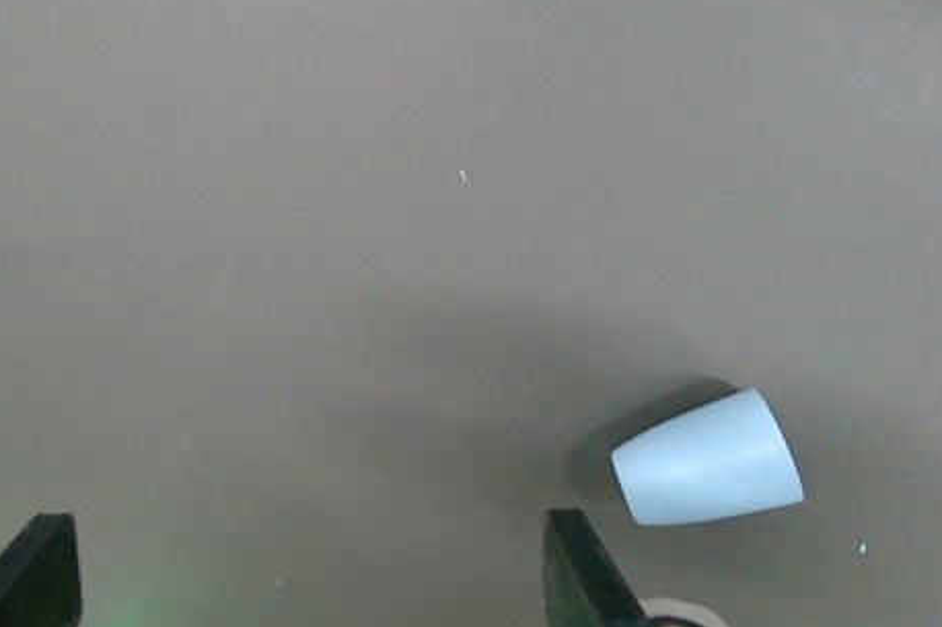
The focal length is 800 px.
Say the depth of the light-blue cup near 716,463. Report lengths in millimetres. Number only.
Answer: 504
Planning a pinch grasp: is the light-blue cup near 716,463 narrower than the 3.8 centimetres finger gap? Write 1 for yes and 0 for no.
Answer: 0
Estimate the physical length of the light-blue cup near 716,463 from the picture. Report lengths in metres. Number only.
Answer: 0.107
